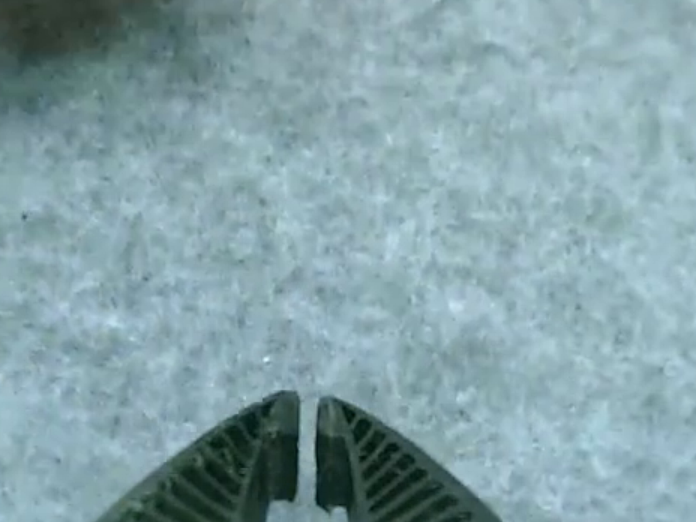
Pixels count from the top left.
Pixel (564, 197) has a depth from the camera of 14.6 centimetres.
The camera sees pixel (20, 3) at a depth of 17.2 centimetres.
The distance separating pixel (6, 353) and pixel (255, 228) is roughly 6.2 centimetres.
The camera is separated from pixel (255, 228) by 15.3 centimetres.
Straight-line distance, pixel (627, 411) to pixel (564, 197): 4.7 centimetres.
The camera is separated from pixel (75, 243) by 15.6 centimetres.
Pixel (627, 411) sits 13.6 centimetres from the camera.
